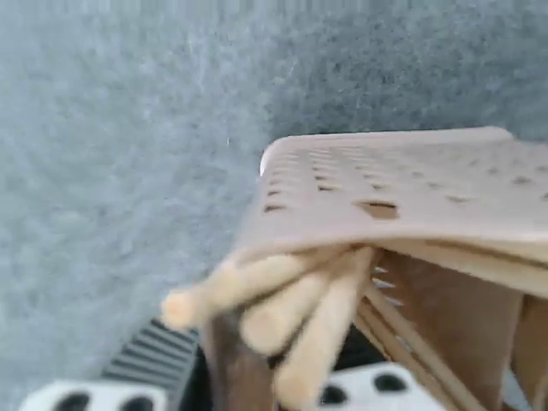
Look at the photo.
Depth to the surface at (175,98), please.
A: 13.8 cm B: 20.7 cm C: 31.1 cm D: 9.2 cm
B

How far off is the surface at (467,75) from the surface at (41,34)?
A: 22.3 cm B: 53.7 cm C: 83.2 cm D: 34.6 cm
A

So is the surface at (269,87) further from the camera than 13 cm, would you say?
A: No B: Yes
B

